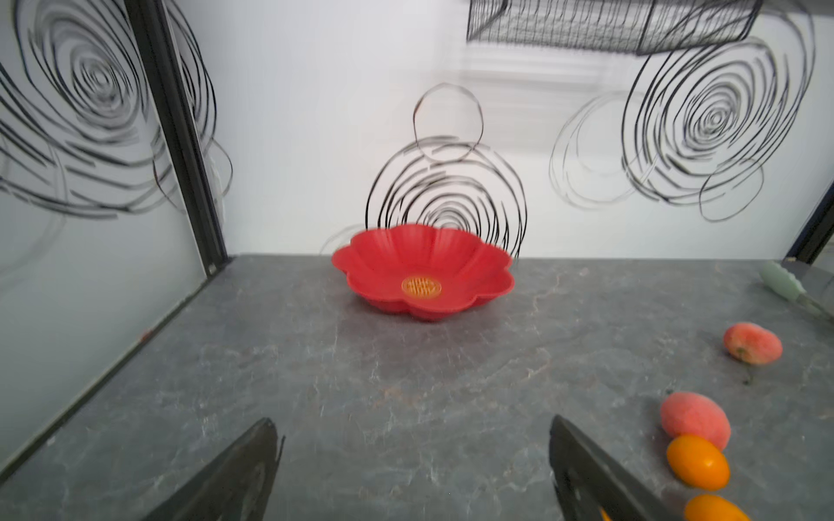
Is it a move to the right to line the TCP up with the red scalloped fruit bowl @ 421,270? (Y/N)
Y
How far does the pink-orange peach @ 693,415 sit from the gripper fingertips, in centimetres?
roughly 27.1 centimetres
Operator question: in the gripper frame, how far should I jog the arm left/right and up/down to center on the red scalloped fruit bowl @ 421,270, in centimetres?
1.3 centimetres to the right / 14.0 centimetres down.
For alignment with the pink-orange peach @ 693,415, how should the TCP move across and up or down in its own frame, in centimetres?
22.4 centimetres to the right / 11.9 centimetres down.
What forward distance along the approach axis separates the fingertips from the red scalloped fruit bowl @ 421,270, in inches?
14.4 inches.
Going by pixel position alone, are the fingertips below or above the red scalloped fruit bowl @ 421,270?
Below.
